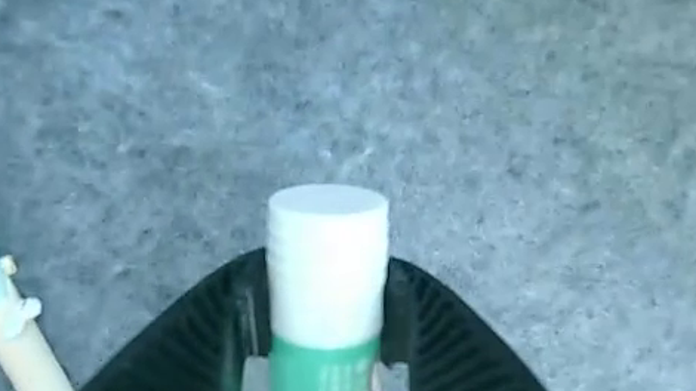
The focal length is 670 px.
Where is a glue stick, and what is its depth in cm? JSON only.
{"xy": [328, 230], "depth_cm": 11.4}
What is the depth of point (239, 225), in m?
0.180
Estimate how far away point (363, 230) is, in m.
0.116
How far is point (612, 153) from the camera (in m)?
0.176
